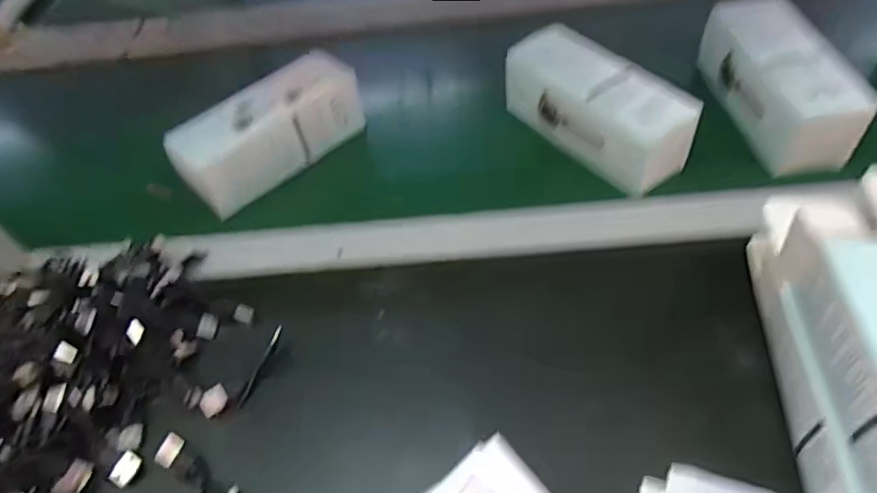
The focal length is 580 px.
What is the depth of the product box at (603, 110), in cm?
49.2
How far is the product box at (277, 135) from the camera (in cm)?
52.4
